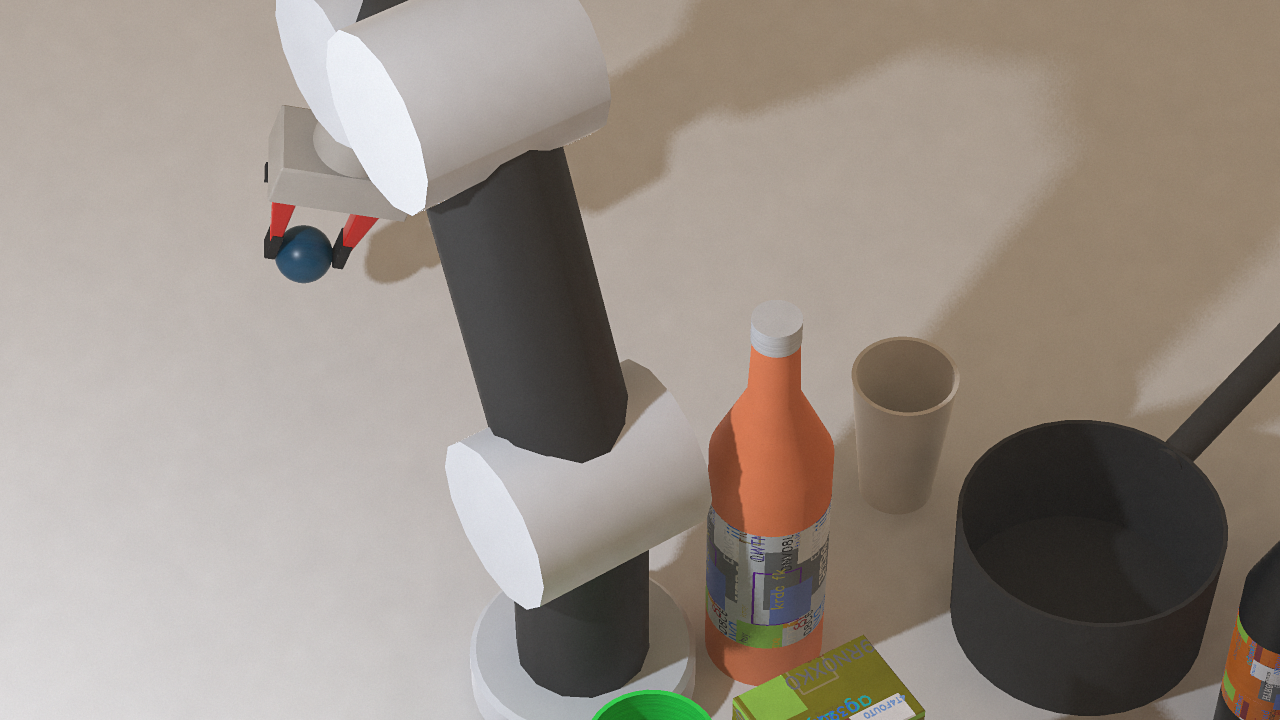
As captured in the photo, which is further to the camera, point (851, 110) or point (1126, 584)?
point (851, 110)

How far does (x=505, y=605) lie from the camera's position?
190.5cm

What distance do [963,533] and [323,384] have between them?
0.486 meters

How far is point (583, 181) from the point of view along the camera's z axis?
2223 mm

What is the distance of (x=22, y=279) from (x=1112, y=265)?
79.1 centimetres

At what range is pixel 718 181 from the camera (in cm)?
222.2

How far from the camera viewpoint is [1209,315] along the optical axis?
2126mm

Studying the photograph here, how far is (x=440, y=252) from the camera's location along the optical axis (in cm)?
168.2

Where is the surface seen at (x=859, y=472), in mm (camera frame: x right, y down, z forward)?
(147, 76, 1997)

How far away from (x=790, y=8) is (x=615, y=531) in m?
0.747

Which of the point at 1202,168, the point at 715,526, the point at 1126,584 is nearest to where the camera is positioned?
the point at 715,526

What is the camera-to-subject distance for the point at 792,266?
85.08 inches

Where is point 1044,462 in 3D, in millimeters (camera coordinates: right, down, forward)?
(266, 67, 1952)

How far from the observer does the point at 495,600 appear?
1.908 metres

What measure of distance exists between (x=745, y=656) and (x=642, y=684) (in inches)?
2.78

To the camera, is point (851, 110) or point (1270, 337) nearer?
point (1270, 337)

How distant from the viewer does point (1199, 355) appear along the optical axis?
6.887 feet
